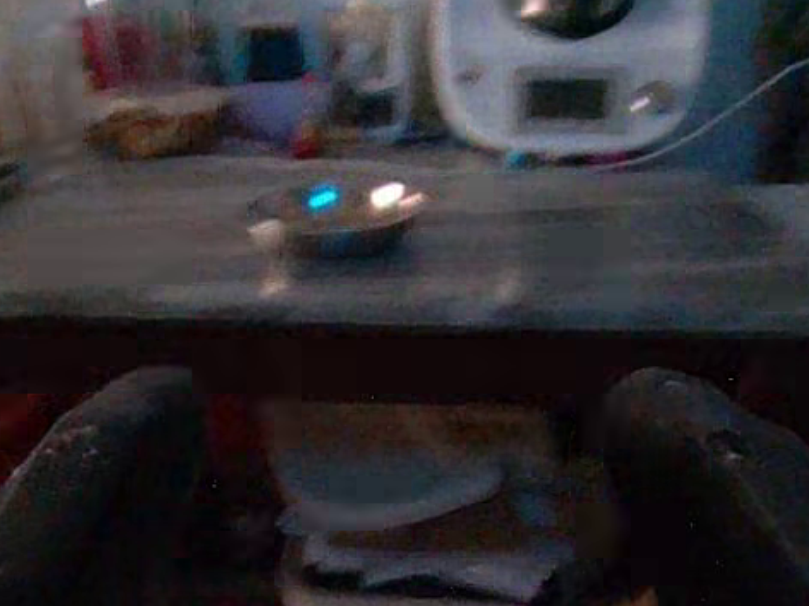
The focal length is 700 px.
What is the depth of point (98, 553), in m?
0.064
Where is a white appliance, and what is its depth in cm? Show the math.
Pixel: (521, 88)
Endpoints: (434, 56), (707, 56)
Apparent span = 707 - 434 = 273 px
True span ~ 27.7 cm
Distance from the camera = focal length * true span / apparent span = 700 * 27.7 / 273 = 71.0 cm
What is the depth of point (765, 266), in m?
0.476
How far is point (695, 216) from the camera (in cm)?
57.8
